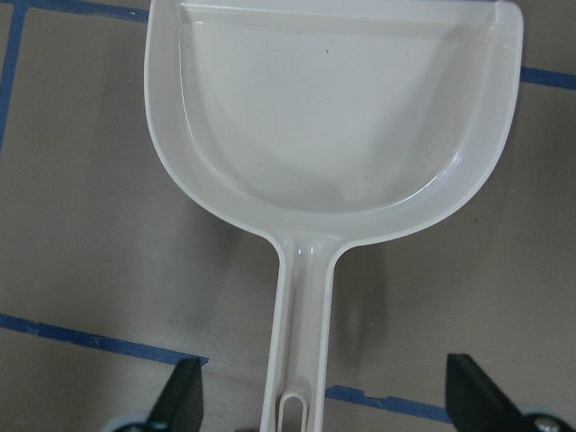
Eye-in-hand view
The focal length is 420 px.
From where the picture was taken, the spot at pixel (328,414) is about 27.3 centimetres away.
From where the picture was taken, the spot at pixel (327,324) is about 20.5 centimetres away.
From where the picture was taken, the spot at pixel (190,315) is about 28.2 centimetres away.
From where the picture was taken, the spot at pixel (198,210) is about 28.2 centimetres away.
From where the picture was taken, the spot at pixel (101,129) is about 28.8 centimetres away.
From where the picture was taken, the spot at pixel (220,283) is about 28.1 centimetres away.
